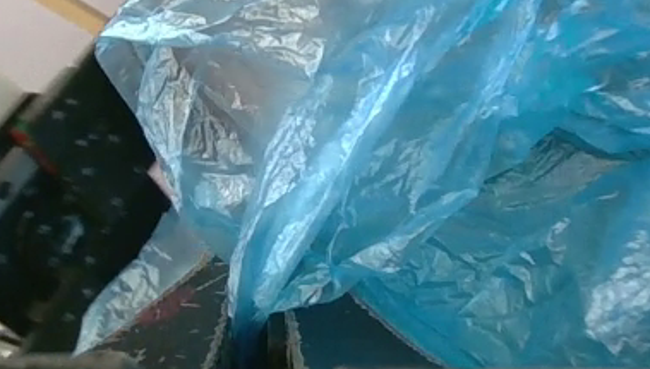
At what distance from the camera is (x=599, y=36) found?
0.16 m

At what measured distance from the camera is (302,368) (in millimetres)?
74

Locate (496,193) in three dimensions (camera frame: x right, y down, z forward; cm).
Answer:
(3.5, 0.1, 15.7)

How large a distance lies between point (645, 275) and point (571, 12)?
0.06m

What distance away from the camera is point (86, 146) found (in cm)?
23.8

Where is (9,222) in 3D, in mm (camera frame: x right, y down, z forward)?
(-99, 12, 229)

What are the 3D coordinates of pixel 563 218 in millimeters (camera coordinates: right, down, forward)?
(49, 7, 159)

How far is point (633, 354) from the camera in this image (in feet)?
0.50

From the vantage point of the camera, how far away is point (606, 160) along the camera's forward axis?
0.535 feet

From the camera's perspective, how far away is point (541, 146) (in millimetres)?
161

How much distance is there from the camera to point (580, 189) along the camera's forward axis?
0.528ft

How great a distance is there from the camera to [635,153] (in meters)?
0.16

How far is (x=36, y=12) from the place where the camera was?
709 mm
